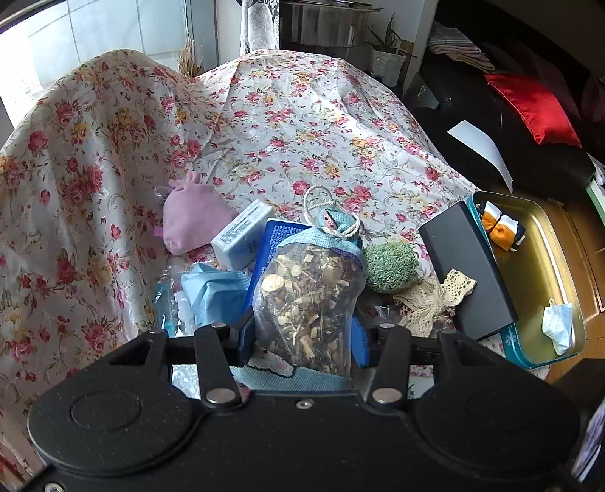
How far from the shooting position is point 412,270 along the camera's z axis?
25.3 cm

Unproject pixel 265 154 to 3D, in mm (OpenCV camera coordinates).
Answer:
(-60, -138, 404)

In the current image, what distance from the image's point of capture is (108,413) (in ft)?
0.146

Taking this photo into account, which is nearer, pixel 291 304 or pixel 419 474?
pixel 419 474

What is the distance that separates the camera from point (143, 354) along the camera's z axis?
0.080 meters

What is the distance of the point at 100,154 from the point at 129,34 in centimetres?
119.8

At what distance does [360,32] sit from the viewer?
69.4 cm

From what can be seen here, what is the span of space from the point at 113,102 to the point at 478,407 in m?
0.412

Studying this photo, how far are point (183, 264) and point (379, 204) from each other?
0.839 feet

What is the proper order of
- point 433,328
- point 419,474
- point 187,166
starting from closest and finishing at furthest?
point 419,474 → point 433,328 → point 187,166

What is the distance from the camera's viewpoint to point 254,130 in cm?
44.0

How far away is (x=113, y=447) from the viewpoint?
36 mm

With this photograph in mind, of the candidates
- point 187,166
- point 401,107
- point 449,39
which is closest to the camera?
point 187,166

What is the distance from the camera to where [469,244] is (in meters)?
0.281

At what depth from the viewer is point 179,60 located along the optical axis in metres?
0.899

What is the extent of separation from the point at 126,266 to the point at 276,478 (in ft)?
0.818

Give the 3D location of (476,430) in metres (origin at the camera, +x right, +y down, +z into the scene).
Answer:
(0.037, 0.039, 0.043)

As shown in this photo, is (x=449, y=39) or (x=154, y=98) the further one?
(x=449, y=39)

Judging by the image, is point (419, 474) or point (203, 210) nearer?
point (419, 474)

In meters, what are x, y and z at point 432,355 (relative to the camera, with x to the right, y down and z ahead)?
(0.045, 0.038, 0.087)

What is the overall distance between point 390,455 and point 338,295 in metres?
0.082

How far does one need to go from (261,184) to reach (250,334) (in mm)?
282

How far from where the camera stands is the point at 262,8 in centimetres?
61.8
